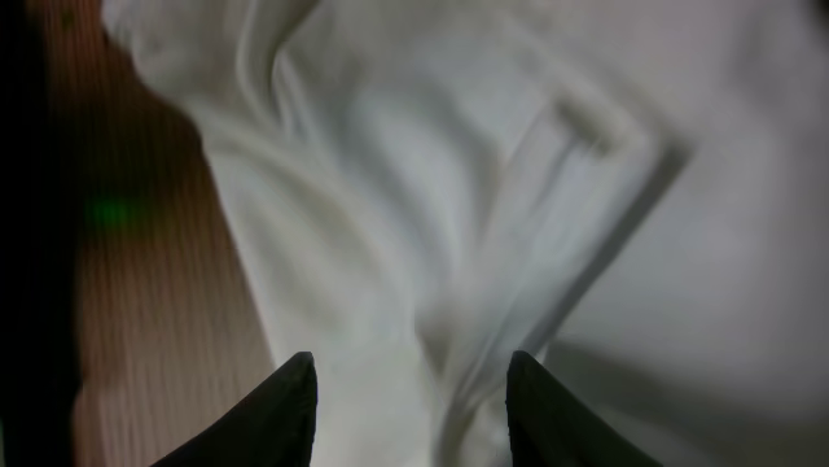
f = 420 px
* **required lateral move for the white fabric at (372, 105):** left
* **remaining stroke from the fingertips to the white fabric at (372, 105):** 6.8 cm
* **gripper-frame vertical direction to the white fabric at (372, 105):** up
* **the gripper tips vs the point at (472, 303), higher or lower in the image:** lower
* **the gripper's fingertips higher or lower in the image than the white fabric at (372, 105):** lower
